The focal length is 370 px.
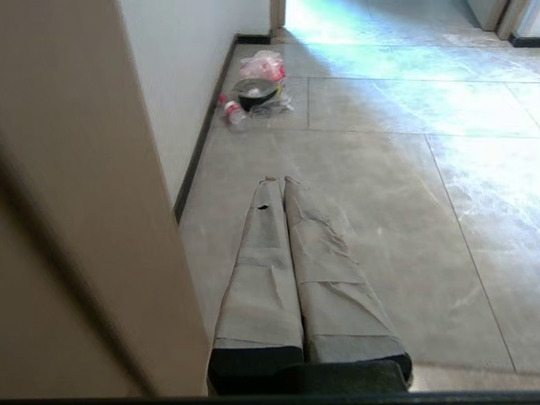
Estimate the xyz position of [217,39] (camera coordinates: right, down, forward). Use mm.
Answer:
(-213, -658, 1464)

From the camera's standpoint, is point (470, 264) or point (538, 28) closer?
point (470, 264)

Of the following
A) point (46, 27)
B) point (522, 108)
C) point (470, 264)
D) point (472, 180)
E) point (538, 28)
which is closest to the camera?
point (46, 27)

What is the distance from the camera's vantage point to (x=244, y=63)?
5.000 feet

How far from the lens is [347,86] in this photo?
5.162 ft

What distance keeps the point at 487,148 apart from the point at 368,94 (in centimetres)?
49.0

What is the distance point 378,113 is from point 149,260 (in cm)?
123.8

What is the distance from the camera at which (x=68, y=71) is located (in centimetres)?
22.4

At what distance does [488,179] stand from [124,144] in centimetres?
115.0

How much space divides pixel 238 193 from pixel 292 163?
223mm

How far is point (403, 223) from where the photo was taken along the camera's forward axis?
1.016 metres

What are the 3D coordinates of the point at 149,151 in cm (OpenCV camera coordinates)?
(-12.7, -5.3, 37.4)

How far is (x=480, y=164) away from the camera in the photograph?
119.7 cm

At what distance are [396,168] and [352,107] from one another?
38.8 centimetres

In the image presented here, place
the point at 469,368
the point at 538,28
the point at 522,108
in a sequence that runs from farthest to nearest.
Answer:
the point at 538,28, the point at 522,108, the point at 469,368

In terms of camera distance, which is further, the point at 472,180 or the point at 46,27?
the point at 472,180

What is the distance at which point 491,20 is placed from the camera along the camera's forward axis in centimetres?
195.7

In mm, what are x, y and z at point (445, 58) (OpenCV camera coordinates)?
(827, -679, 1766)

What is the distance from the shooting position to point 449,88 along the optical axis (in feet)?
5.120

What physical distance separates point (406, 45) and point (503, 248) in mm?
1302

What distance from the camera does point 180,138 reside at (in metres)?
1.028

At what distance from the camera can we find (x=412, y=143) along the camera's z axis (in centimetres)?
128.1

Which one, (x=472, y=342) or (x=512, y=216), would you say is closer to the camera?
(x=472, y=342)
